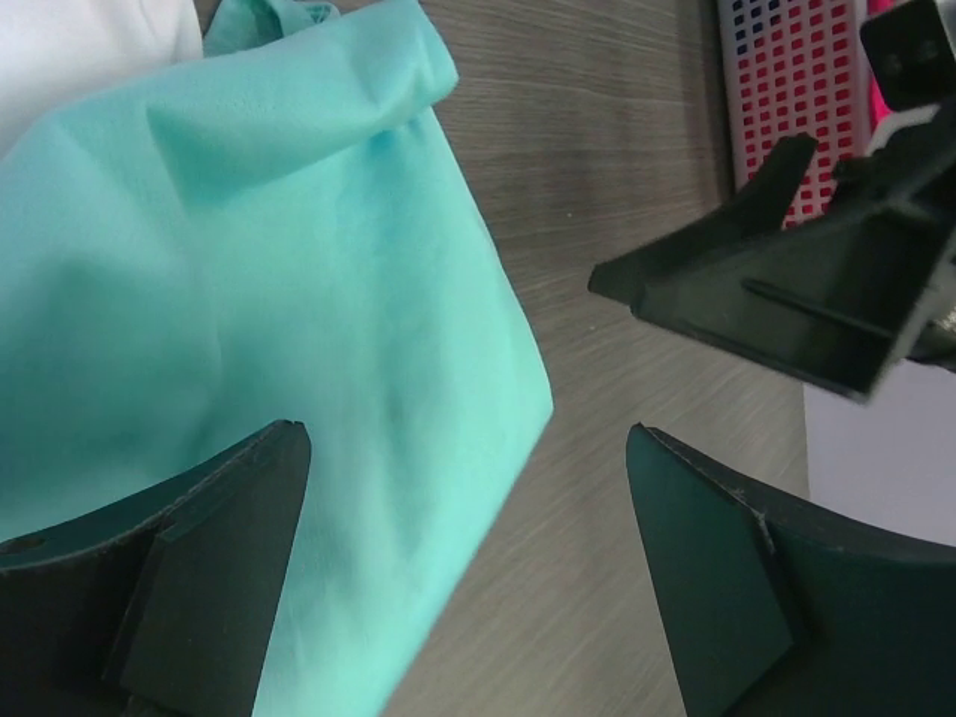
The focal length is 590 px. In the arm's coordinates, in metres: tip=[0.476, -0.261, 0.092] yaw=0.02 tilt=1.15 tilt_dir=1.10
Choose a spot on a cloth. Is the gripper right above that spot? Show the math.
Cloth: at (247, 242)
Spot straight below the gripper: (373, 427)
Offset right in the picture ≈ -0.039 m
Offset up in the picture ≈ 0.050 m
Picture right, in the arm's axes = (cos(yaw), sin(yaw)) = (cos(0.02), sin(0.02)) = (1.000, 0.020)
Picture up, in the arm's axes = (-sin(yaw), cos(yaw)) = (-0.020, 1.000)
Move = offset right · picture right + offset up · picture up = -0.039 · (1.000, 0.020) + 0.050 · (-0.020, 1.000) = (-0.040, 0.049) m
Goal = tip + move = (0.476, -0.261) + (-0.040, 0.049) = (0.436, -0.212) m
Distance to move = √((-0.040)² + 0.049²) = 0.063 m
Lined up (within 0.02 m)? 0.063 ≥ 0.02, so no
